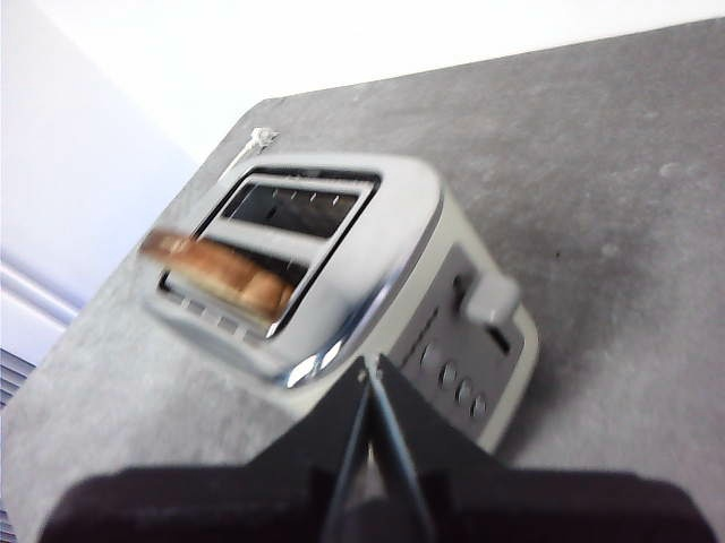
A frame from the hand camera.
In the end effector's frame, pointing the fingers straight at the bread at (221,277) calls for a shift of 8 cm to the left and 4 cm down.
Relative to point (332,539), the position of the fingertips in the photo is higher.
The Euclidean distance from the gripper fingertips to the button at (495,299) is 15 cm.
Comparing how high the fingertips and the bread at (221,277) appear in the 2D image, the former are lower.
